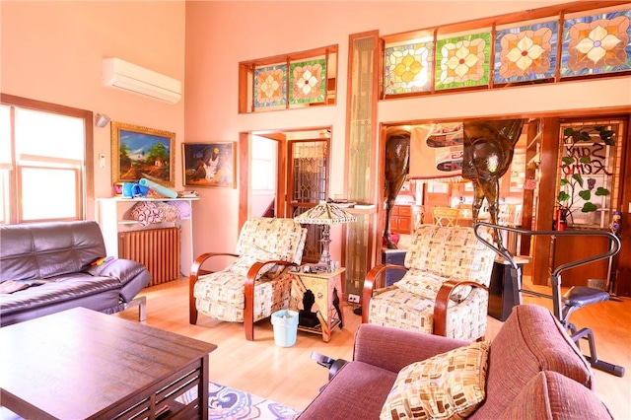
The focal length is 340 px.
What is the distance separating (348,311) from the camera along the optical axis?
3.78m

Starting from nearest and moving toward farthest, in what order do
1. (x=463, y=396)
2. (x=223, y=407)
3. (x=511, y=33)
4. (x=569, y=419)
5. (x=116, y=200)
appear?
1. (x=569, y=419)
2. (x=463, y=396)
3. (x=223, y=407)
4. (x=511, y=33)
5. (x=116, y=200)

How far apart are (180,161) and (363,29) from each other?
3.12 metres

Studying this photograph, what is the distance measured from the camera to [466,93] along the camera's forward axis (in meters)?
3.34

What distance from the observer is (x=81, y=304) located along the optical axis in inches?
109

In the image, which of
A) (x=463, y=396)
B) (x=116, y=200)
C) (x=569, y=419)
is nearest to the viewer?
(x=569, y=419)

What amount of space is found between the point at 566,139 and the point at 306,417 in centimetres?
533

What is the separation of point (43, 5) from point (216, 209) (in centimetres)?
284

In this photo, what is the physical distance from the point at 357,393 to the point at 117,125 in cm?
419

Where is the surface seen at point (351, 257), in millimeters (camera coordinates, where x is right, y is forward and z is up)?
(417, 3951, -554)

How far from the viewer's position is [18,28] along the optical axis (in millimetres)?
3256

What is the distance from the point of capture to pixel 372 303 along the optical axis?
2.72 meters

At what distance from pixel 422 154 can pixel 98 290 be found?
11.9 feet

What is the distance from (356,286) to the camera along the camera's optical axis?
3926mm

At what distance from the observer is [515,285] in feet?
5.95

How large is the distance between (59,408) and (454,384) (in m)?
1.47

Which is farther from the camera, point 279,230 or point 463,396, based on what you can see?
point 279,230

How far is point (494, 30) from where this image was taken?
10.8ft

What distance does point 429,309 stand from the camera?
2.53 metres

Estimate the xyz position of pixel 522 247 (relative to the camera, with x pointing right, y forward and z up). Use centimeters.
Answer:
(366, 605, -67)

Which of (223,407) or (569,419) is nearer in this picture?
(569,419)

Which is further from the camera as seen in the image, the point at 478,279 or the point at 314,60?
the point at 314,60

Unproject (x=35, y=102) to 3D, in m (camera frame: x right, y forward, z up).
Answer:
(-2.81, 3.43, 1.09)
